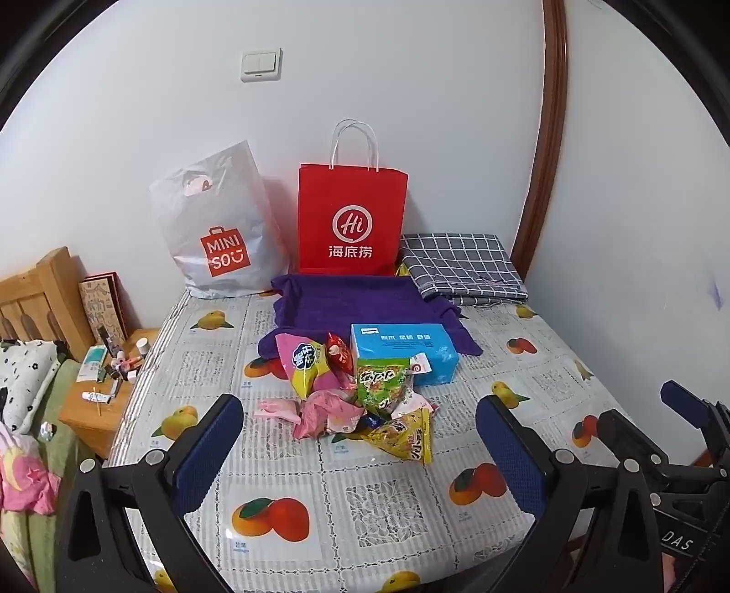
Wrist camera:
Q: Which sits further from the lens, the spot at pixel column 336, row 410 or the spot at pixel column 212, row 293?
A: The spot at pixel column 212, row 293
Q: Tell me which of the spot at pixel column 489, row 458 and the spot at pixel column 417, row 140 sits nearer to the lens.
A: The spot at pixel column 489, row 458
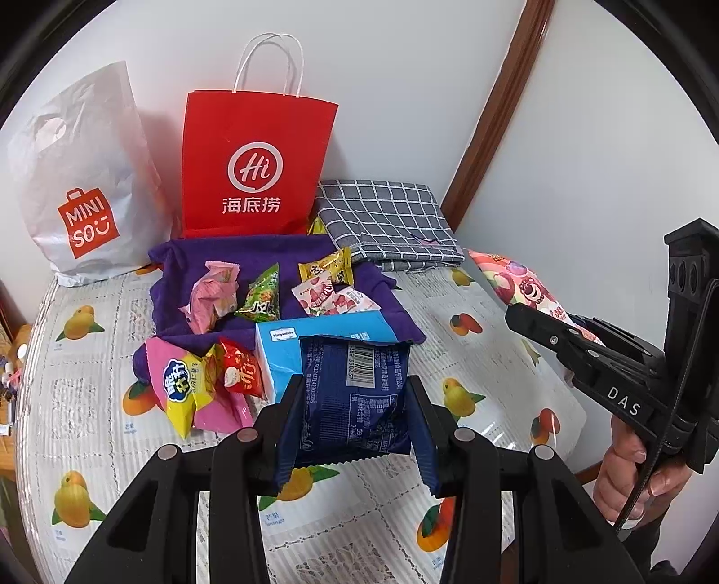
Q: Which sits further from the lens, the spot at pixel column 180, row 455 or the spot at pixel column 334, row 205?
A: The spot at pixel column 334, row 205
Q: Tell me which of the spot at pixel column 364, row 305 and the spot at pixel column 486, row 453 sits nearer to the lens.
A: The spot at pixel column 486, row 453
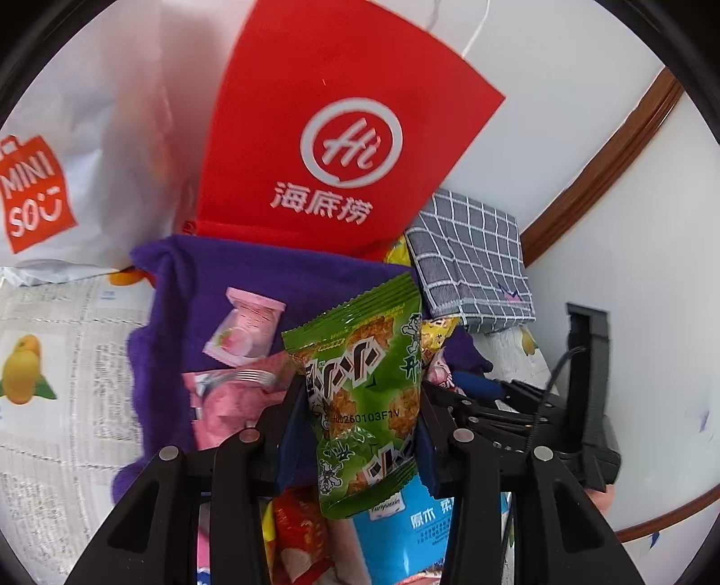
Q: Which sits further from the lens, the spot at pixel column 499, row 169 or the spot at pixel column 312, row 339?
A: The spot at pixel column 499, row 169
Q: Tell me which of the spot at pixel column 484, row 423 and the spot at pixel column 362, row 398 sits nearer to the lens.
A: The spot at pixel column 362, row 398
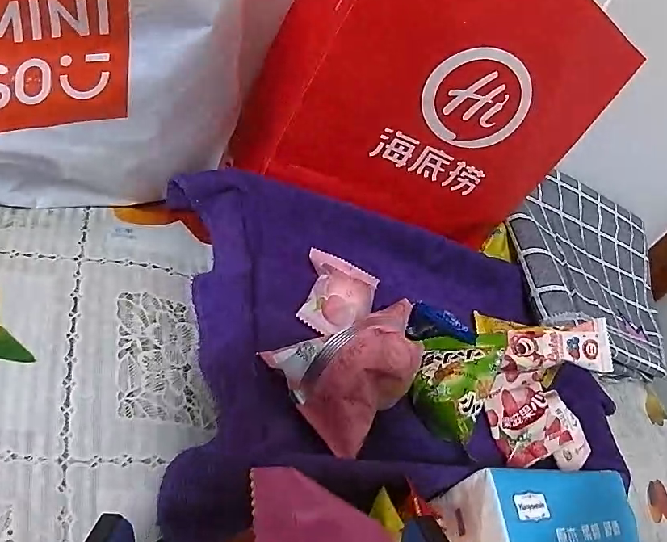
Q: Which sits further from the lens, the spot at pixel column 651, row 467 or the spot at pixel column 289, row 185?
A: The spot at pixel column 651, row 467
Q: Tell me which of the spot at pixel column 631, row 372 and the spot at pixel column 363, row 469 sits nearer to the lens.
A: The spot at pixel column 363, row 469
